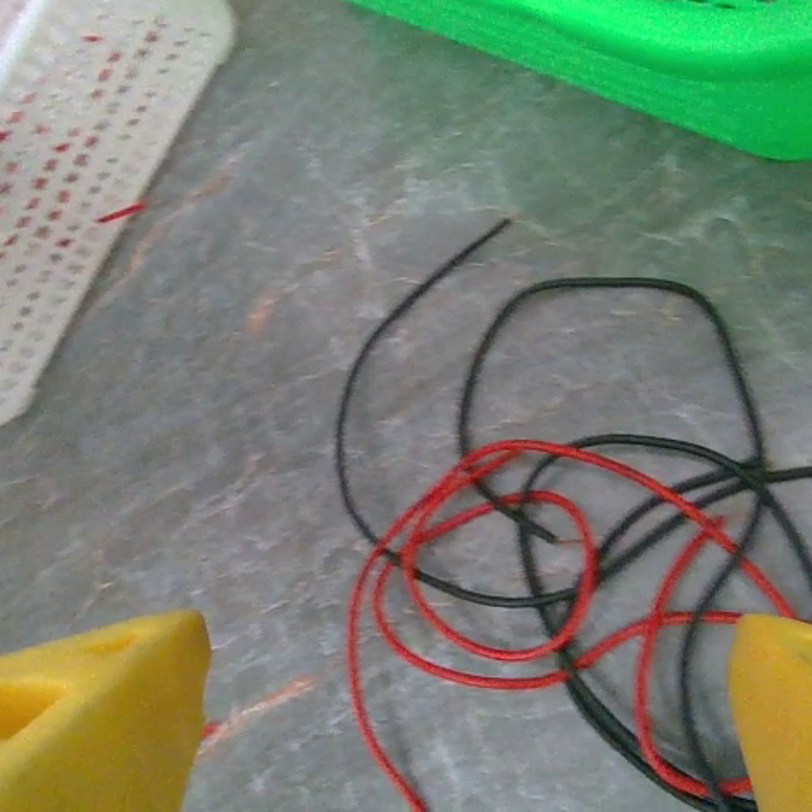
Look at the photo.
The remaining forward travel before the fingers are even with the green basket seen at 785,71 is 0.086 m.
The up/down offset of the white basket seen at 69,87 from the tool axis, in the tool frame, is 0.064 m up.
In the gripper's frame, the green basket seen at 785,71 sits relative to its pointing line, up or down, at 0.072 m up.
